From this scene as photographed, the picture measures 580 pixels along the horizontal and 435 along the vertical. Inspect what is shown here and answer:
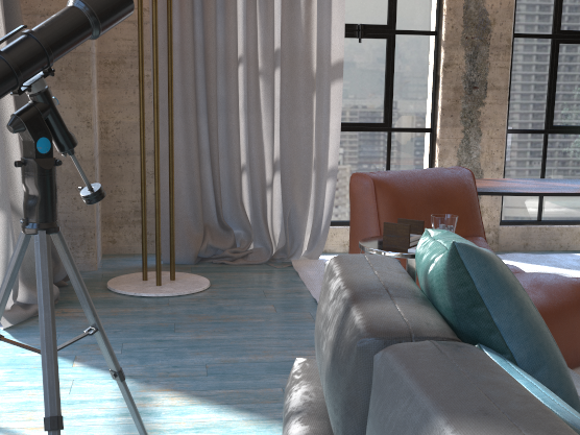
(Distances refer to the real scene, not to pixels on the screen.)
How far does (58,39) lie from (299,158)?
339cm

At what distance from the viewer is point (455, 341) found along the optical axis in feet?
5.79

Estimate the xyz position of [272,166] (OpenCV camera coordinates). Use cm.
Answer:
(-11, -31, 578)

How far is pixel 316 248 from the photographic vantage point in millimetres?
5928

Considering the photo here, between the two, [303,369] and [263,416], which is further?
[263,416]

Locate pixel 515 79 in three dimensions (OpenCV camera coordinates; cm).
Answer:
(151, -92, 624)

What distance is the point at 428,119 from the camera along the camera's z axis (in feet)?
20.3

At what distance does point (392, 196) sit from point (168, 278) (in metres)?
1.80

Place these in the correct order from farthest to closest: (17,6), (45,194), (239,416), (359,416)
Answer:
(17,6), (239,416), (45,194), (359,416)

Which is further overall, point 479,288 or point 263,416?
point 263,416

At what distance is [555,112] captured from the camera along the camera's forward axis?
6.31 m

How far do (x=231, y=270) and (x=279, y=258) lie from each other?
374 millimetres

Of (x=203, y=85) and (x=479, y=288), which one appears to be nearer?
(x=479, y=288)

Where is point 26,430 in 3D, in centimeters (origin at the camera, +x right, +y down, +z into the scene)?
(-86, 70, 301)

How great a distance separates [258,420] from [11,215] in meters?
1.82

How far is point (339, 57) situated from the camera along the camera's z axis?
5800mm

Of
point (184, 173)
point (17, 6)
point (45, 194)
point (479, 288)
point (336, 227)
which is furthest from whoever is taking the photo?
point (336, 227)

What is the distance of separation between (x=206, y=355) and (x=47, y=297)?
1.54 metres

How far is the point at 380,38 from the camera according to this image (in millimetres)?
6067

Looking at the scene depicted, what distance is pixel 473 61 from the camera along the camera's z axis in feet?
20.0

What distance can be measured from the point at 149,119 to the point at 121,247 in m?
0.84

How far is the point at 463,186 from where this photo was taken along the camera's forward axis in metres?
4.13

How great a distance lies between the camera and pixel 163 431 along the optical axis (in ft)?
9.89
